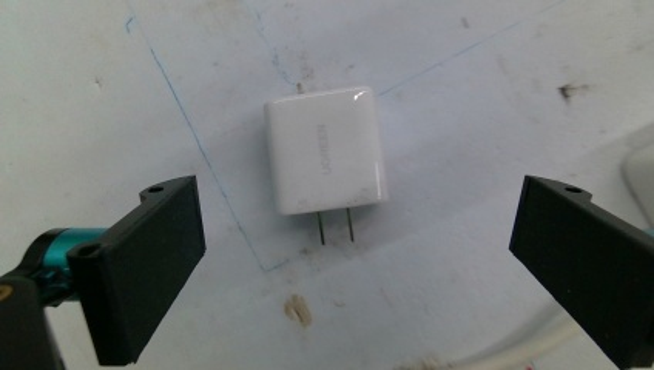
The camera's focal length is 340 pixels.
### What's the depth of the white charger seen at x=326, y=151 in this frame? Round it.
~14 centimetres

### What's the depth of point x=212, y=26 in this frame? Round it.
~17 centimetres

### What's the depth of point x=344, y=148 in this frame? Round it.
~14 centimetres

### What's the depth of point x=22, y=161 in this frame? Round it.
~17 centimetres

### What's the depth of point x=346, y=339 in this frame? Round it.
~16 centimetres

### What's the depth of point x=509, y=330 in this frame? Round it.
~16 centimetres

